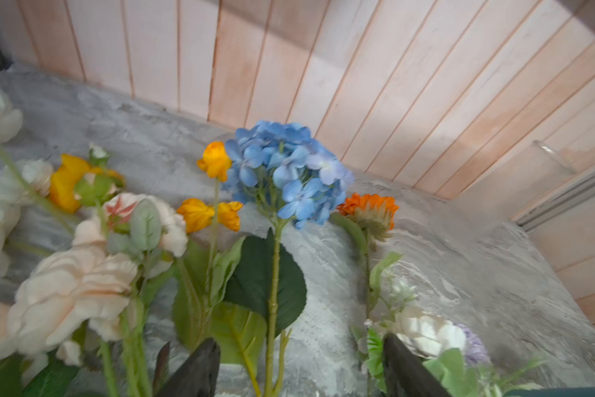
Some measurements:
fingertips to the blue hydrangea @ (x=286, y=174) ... left: 1 cm, up: 2 cm, forward: 16 cm
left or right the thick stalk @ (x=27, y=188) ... left
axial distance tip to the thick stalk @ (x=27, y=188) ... 12 cm
